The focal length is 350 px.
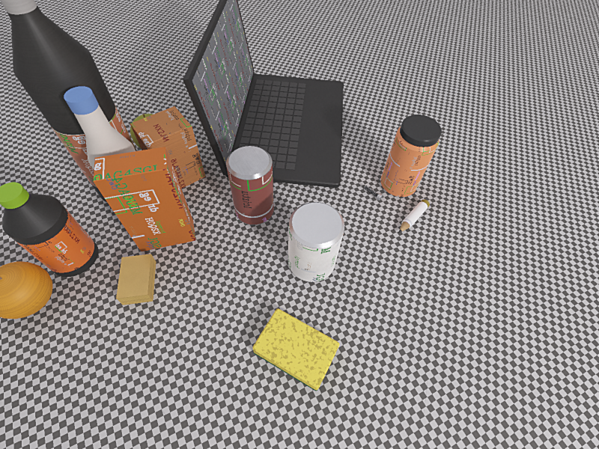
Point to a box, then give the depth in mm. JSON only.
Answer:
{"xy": [175, 141], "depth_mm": 545}

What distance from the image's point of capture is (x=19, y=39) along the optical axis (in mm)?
386

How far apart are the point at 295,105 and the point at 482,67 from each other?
504mm

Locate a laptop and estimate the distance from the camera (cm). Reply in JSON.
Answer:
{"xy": [264, 107], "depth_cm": 74.0}

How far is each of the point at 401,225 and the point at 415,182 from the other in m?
0.080

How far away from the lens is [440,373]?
46.7 cm

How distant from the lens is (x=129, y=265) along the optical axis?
51.0 centimetres

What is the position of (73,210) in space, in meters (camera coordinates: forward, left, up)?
(0.589, 0.380, 0.023)

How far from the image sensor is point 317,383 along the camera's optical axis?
0.430 m

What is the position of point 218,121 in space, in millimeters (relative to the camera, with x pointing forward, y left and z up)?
(586, 136, 172)

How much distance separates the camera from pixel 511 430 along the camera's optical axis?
433 millimetres

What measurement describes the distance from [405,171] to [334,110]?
251mm

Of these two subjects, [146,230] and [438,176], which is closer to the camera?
[146,230]

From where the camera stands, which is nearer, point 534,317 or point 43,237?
point 43,237

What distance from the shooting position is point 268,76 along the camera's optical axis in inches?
31.51

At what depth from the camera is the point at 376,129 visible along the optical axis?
732 mm

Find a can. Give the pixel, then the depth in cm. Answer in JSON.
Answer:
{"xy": [251, 184], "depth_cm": 49.7}

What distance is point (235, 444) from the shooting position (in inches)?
16.27

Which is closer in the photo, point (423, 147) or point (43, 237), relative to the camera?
point (43, 237)

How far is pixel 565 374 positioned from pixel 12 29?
799mm

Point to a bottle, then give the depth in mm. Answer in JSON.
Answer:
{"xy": [46, 230], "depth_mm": 439}
